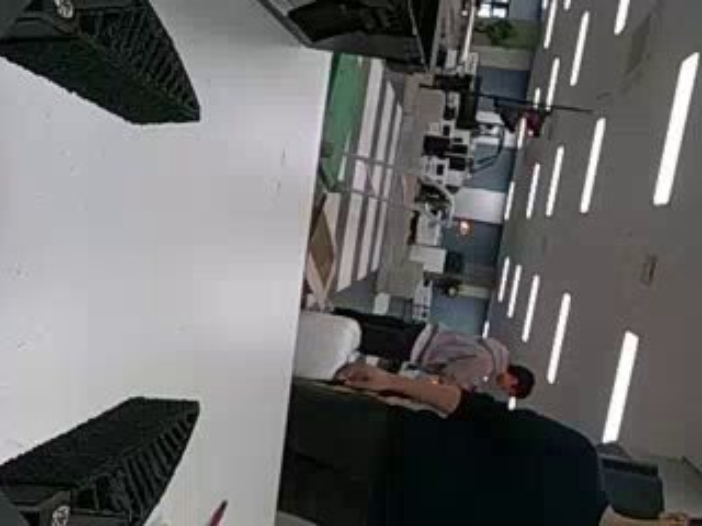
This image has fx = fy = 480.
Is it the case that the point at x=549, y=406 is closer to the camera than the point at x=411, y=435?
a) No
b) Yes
a) No
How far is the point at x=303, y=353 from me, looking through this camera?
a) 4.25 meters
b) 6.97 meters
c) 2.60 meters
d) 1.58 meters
c) 2.60 meters
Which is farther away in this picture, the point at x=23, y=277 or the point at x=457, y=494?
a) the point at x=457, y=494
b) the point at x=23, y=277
a) the point at x=457, y=494
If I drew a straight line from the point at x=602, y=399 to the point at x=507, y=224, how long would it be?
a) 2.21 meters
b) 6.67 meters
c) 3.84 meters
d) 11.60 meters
c) 3.84 meters
